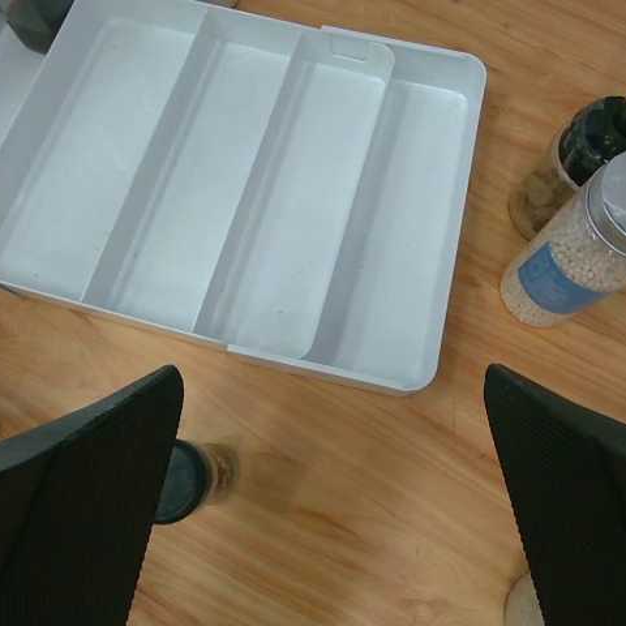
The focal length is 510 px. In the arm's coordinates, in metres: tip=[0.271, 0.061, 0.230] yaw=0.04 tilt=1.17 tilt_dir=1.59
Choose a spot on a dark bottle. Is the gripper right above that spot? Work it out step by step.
Dark bottle: at (617, 124)
Spot straight below the gripper: (325, 431)
Gap right in the picture ≈ 0.165 m
Gap up in the picture ≈ 0.162 m
Picture right, in the arm's axes = (cos(yaw), sin(yaw)) = (cos(0.04), sin(0.04)) = (0.999, 0.040)
Picture up, in the arm's axes = (-sin(yaw), cos(yaw)) = (-0.040, 0.999)
Move = gap right * picture right + gap up * picture up = 0.165 * (0.999, 0.040) + 0.162 * (-0.040, 0.999) = (0.158, 0.168) m
New position = tip + move = (0.271, 0.061) + (0.158, 0.168) = (0.429, 0.229) m
Length of the move = sqrt(0.158^2 + 0.168^2) = 0.231 m
Lined up (within 0.02 m)? 0.231 >= 0.02, so no
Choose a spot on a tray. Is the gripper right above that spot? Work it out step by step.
Tray: at (234, 181)
Spot straight below the gripper: (325, 431)
Gap right in the picture ≈ -0.074 m
Gap up in the picture ≈ 0.193 m
Picture right, in the arm's axes = (cos(yaw), sin(yaw)) = (cos(0.04), sin(0.04)) = (0.999, 0.040)
Picture up, in the arm's axes = (-sin(yaw), cos(yaw)) = (-0.040, 0.999)
Move = gap right * picture right + gap up * picture up = -0.074 * (0.999, 0.040) + 0.193 * (-0.040, 0.999) = (-0.082, 0.190) m
New position = tip + move = (0.271, 0.061) + (-0.082, 0.190) = (0.189, 0.251) m
Length of the move = sqrt((-0.082)^2 + 0.190^2) = 0.207 m
Lined up (within 0.02 m)? 0.207 >= 0.02, so no
